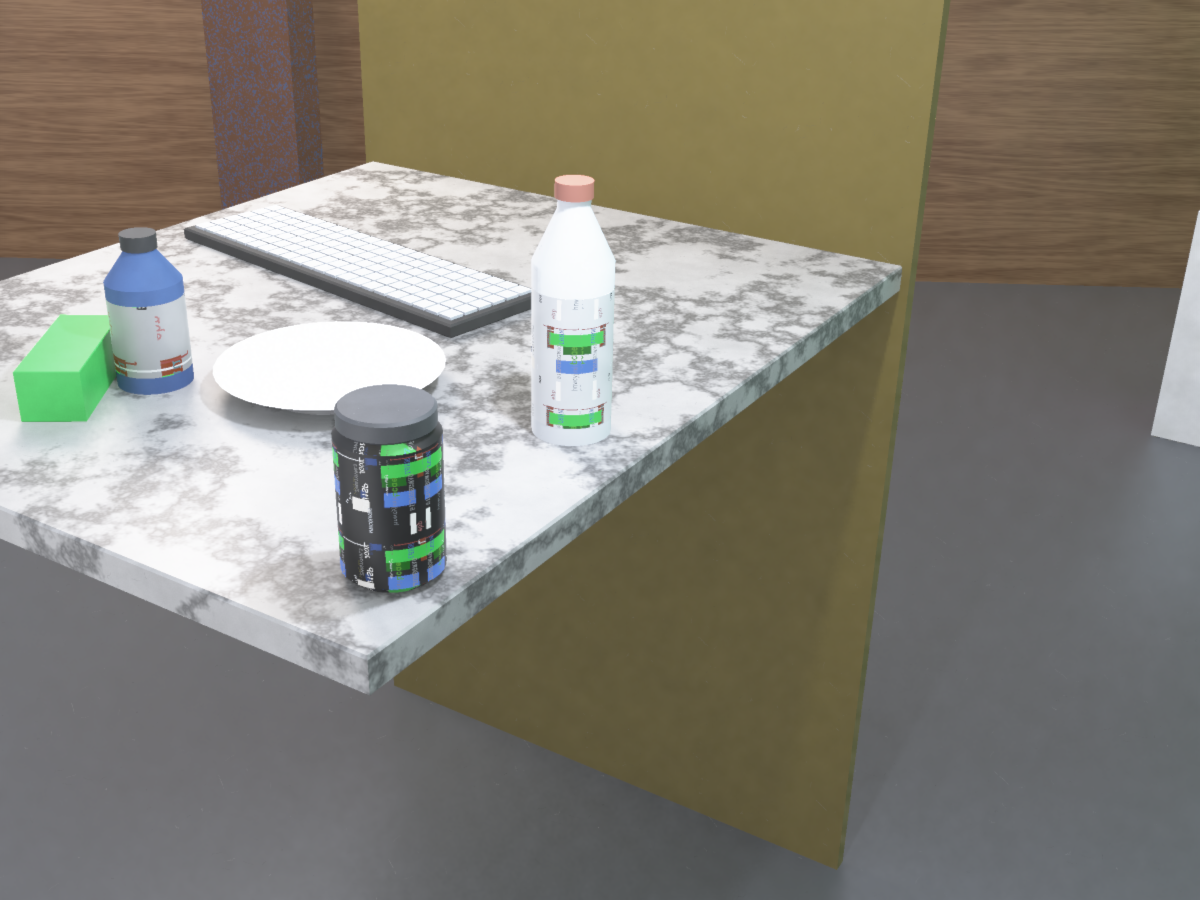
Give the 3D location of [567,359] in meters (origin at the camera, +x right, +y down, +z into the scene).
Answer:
(-0.025, -0.071, 1.101)

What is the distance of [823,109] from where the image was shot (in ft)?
5.047

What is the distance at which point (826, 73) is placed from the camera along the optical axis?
1.522m

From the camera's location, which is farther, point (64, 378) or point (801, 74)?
point (801, 74)

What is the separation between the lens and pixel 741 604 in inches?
72.88

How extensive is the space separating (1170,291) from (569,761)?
2.766m

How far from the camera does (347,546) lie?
92.2 cm

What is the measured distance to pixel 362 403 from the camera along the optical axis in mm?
902

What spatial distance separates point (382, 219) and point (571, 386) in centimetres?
64.8

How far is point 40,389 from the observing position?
1141 millimetres

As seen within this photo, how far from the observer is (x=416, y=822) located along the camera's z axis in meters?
2.002

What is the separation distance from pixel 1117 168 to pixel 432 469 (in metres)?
3.541

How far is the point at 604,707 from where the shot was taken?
2.056 metres

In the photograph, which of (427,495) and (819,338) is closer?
(427,495)

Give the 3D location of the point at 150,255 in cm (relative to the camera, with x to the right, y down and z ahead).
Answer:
(-37.4, -16.2, 117.6)

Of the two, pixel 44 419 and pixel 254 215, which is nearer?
pixel 44 419

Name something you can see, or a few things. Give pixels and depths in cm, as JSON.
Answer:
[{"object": "plate", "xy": [325, 364], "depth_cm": 126.4}, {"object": "jar", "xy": [389, 487], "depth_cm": 89.0}]

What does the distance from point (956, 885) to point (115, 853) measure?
1146 millimetres
